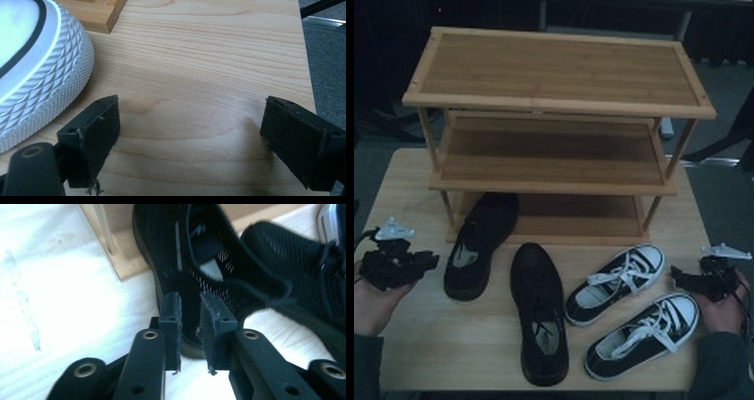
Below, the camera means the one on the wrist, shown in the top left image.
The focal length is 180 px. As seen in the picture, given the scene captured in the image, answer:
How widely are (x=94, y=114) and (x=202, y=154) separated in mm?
60

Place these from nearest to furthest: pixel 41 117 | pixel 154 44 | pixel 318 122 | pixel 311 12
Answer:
1. pixel 318 122
2. pixel 41 117
3. pixel 154 44
4. pixel 311 12

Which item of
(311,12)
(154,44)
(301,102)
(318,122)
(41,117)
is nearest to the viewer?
(318,122)

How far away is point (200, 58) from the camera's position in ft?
0.42

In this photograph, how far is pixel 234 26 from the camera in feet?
0.46

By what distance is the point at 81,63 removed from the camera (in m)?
0.09

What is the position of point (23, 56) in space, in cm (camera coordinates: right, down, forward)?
(-6.2, -1.8, 7.3)

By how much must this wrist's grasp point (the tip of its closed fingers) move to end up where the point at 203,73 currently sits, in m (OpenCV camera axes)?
(0.012, -0.025, 0.009)

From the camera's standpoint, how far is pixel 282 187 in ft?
0.29

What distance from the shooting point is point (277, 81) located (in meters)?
0.12

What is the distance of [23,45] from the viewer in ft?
0.24

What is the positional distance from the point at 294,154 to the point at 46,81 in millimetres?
109

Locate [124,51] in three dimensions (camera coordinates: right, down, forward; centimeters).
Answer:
(-3.5, -3.5, 13.1)

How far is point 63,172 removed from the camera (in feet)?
0.21

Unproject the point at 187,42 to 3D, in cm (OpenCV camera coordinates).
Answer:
(1.1, -4.2, 13.4)

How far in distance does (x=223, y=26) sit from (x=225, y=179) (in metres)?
0.11

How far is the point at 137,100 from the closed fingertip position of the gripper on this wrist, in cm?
3.2

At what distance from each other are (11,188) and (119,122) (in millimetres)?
56

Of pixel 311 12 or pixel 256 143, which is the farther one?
pixel 311 12

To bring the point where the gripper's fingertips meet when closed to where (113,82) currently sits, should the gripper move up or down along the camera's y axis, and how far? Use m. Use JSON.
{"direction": "up", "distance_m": 0.019}

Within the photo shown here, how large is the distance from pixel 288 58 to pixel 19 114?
0.16 m

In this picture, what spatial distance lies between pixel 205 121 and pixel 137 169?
0.05m

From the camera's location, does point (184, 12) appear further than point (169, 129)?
Yes

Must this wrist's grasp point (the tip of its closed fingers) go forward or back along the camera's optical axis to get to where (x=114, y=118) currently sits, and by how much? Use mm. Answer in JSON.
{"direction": "back", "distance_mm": 28}

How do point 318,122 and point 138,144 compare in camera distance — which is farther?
point 138,144

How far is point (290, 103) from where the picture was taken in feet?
0.26

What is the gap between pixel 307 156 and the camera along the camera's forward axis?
0.210 ft
